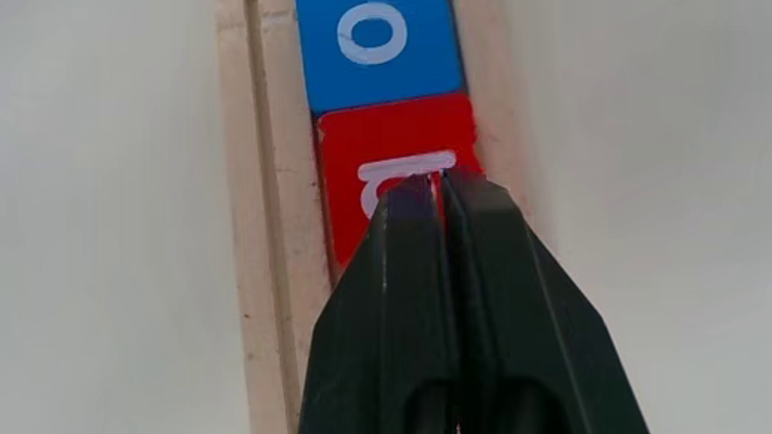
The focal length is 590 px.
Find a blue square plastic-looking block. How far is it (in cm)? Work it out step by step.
Position in the image: (377, 26)
Endpoints: (300, 44), (451, 18)
Span in pixels = sqrt((451 - 300)^2 + (44 - 18)^2) = 153 px
Real span: about 3.1 cm
Distance = focal length * real span / span in pixels = 590 * 3.1 / 153 = 12.0 cm
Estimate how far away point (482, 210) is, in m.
0.076
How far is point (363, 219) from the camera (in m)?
0.110
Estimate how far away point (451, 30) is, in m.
0.120
